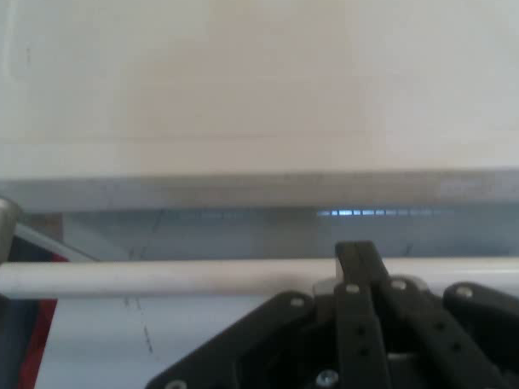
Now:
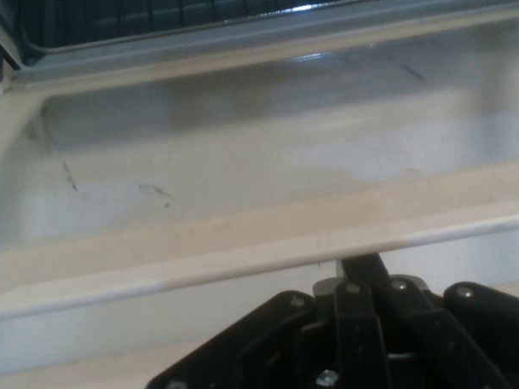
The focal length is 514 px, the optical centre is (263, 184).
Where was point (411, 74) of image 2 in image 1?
hidden
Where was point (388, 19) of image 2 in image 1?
[395, 255]
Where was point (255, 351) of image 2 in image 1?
on the gripper
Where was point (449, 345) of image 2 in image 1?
on the gripper
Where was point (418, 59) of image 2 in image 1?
hidden
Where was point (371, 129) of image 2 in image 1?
hidden
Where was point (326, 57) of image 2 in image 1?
hidden
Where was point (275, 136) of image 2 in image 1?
hidden
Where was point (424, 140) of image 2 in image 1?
hidden
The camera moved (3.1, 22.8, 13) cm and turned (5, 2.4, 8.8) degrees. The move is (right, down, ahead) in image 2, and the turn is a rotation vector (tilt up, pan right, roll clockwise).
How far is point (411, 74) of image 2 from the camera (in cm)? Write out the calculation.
Match in image 1: hidden, so can't triangulate
Depth by eye ≈ 39.8 cm
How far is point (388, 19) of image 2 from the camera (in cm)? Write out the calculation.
Match in image 1: (395, 255)
Lens distortion: small
Without the rotation = (395, 255) rotated by (-5, -2.4, -8.8) degrees = (387, 281)
Disparity in y = 281 - 19 = 262 px
Pixels from centre = 281 - 184 = 97 px
Depth = (focal length × move down - pixels from centre × move ahead) / disparity = (514 × 22.8 - 97 × 13) / 262 = (11719.2 - 1261) / 262 = 10458.2 / 262 = 39.9 cm
